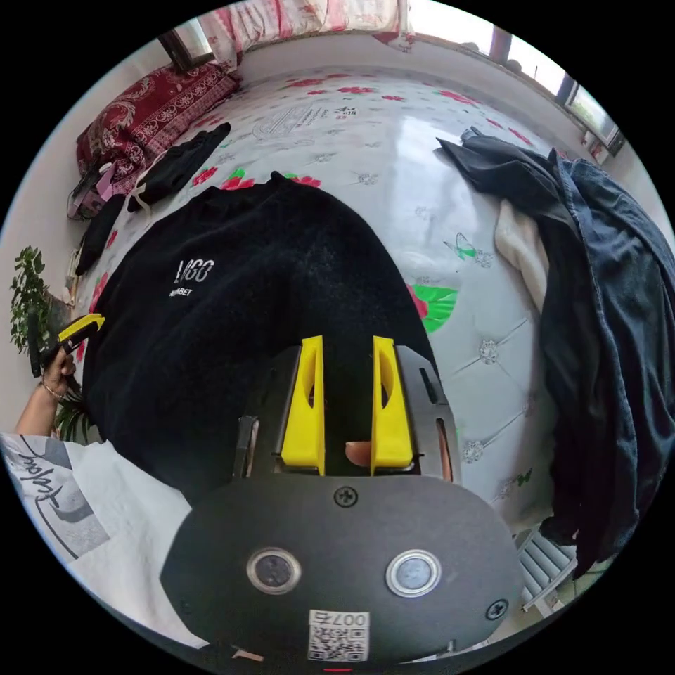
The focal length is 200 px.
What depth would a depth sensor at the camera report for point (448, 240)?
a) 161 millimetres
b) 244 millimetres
b) 244 millimetres
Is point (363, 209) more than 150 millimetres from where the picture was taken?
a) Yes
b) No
a) Yes
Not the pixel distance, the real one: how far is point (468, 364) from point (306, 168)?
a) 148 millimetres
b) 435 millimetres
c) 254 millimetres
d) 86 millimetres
b) 435 millimetres
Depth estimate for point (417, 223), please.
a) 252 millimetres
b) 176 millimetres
a) 252 millimetres
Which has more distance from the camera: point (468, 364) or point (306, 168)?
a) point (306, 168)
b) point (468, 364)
a) point (306, 168)
